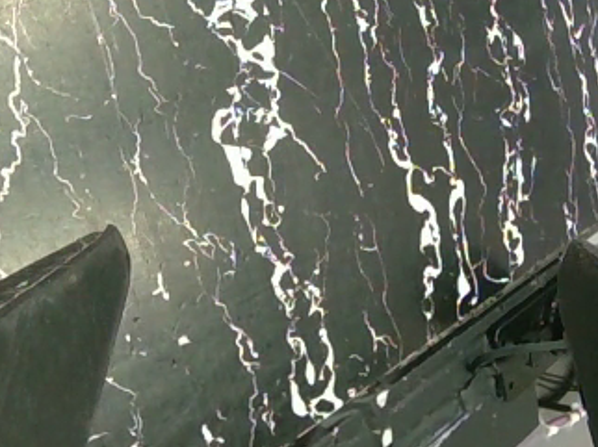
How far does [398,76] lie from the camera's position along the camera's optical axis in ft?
1.696

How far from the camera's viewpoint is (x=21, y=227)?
358 millimetres

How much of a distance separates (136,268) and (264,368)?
0.110 m

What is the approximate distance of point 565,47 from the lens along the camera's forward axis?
0.661 meters

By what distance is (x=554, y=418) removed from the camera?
678 mm

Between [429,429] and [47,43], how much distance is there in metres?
0.392

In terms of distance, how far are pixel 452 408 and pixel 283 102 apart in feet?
0.944

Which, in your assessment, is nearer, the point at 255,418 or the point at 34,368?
the point at 34,368

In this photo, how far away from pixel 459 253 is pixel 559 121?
7.30 inches

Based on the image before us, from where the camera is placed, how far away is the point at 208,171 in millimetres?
422

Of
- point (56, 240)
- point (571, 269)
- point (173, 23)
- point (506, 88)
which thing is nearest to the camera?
point (571, 269)

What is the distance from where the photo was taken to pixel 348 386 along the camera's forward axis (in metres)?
0.506

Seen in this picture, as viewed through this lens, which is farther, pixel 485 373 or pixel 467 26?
pixel 485 373

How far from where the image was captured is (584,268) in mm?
131

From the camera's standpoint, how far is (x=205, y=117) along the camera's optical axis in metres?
0.417

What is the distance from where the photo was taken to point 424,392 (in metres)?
0.560

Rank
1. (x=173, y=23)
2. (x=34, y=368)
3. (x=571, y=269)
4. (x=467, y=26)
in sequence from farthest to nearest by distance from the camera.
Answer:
(x=467, y=26)
(x=173, y=23)
(x=571, y=269)
(x=34, y=368)

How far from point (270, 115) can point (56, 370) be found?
1.115 feet

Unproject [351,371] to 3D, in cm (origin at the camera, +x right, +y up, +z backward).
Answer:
(3.7, -10.0, -50.8)

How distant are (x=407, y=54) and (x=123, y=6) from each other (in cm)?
22.3

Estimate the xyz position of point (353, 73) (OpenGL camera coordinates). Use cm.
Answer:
(3.7, 10.2, -48.8)

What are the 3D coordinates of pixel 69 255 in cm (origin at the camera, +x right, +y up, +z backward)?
(-3.9, -0.5, -12.9)

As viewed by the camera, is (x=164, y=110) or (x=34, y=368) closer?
(x=34, y=368)
